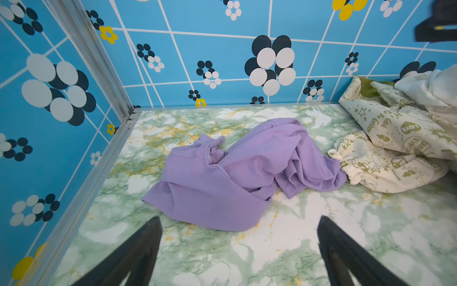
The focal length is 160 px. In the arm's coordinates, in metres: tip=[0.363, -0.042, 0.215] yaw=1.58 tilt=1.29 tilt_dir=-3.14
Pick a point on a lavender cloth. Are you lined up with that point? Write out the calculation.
Lavender cloth: at (215, 190)
Where the gripper would land if lowered straight down: (233, 281)
Offset right in the image ≈ -0.031 m
Offset up in the image ≈ 0.101 m
Image right, in the arm's axes = (cos(yaw), sin(yaw)) = (cos(1.58), sin(1.58)) = (-0.009, 1.000)
Image up, in the arm's axes = (-sin(yaw), cos(yaw)) = (-1.000, -0.009)
Move = offset right × image right + offset up × image up = -0.031 × (-0.009, 1.000) + 0.101 × (-1.000, -0.009) = (-0.101, -0.032) m
Target = tip + move = (0.363, -0.042) + (-0.101, -0.032) = (0.262, -0.074) m
Distance to move = √((-0.101)² + (-0.032)²) = 0.106 m
Lined up (within 0.02 m)? 0.106 ≥ 0.02, so no
